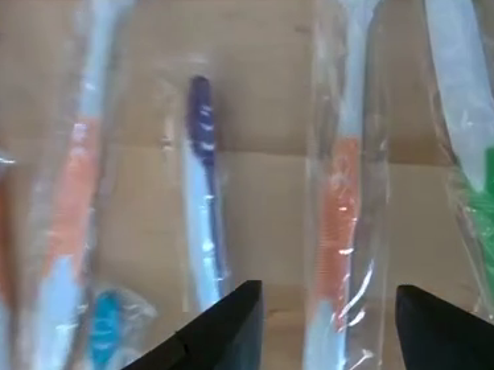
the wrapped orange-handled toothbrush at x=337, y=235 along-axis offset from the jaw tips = 2.8 cm
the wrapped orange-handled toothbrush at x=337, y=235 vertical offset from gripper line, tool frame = 0.7 cm up
